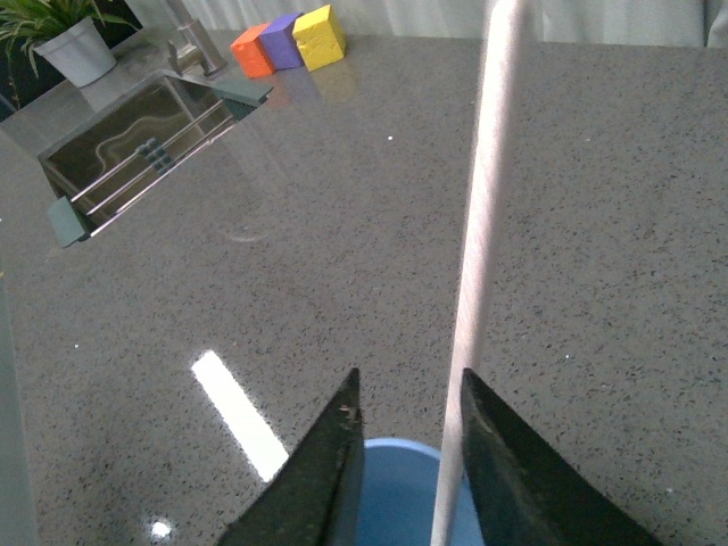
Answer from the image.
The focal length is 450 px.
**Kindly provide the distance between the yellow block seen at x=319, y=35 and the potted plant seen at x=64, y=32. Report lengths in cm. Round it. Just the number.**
102

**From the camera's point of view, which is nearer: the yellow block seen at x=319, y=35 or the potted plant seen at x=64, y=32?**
yellow block

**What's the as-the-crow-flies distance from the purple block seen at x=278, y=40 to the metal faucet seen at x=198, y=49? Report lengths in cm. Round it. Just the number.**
26

